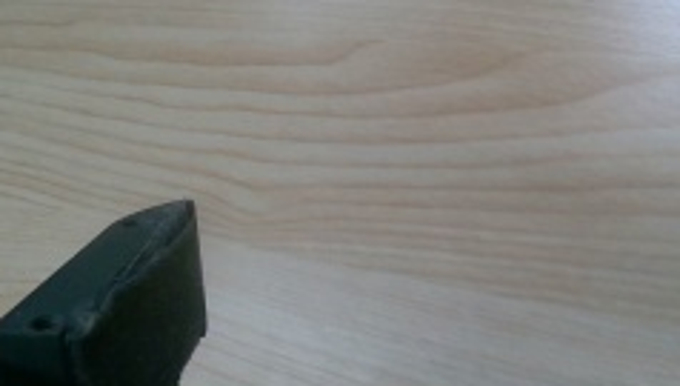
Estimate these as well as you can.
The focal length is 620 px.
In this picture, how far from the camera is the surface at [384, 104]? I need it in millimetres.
Around 191 mm.
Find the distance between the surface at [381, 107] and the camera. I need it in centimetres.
Around 19.1 cm.
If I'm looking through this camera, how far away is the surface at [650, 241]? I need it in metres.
Around 0.141 m.
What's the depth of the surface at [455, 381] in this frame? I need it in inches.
Around 5.2 in.
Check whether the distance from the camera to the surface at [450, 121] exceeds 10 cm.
Yes.
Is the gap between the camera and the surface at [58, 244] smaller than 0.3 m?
Yes.
